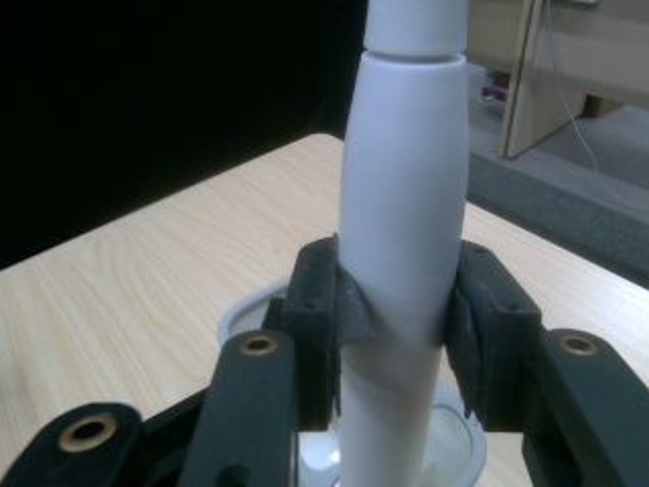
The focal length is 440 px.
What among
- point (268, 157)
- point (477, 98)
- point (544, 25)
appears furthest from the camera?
point (477, 98)

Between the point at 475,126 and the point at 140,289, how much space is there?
1.87 meters

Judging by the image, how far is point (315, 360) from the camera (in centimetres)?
7.2

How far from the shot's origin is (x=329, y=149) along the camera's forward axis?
61.6 cm

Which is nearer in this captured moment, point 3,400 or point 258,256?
point 3,400

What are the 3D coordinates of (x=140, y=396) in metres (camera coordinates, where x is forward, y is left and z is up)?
(0.348, 0.141, -0.119)

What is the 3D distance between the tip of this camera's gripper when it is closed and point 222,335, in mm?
154

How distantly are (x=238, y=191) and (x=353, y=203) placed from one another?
49.3 centimetres

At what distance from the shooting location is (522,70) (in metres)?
1.50

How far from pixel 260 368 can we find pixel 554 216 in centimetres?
162.1

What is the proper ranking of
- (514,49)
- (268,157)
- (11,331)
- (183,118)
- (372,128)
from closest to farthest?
(372,128) → (11,331) → (268,157) → (183,118) → (514,49)

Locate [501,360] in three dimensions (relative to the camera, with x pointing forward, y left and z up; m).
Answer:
(0.071, -0.029, -0.019)

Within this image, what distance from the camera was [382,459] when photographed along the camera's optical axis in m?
0.10

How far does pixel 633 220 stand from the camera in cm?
139.2

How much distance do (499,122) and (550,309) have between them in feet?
6.08

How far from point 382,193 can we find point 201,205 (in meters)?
0.49

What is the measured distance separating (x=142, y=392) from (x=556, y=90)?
6.030ft

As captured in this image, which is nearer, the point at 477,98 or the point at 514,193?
the point at 514,193

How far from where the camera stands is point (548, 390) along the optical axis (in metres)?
0.06

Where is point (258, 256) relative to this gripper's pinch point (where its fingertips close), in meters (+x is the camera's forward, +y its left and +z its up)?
(0.348, 0.083, -0.007)

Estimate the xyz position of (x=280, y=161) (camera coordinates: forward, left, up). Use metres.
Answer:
(0.604, 0.058, 0.112)

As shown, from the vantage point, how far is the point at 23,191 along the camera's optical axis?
674mm

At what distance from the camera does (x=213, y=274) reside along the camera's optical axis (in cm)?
44.5

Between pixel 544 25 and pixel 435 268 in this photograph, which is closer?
pixel 435 268

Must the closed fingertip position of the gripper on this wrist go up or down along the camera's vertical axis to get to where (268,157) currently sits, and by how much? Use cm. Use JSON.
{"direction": "up", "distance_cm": 12.6}

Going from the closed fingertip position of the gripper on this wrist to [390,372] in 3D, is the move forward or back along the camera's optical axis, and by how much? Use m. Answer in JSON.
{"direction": "back", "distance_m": 0.021}

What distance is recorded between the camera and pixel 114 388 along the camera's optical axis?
358 mm
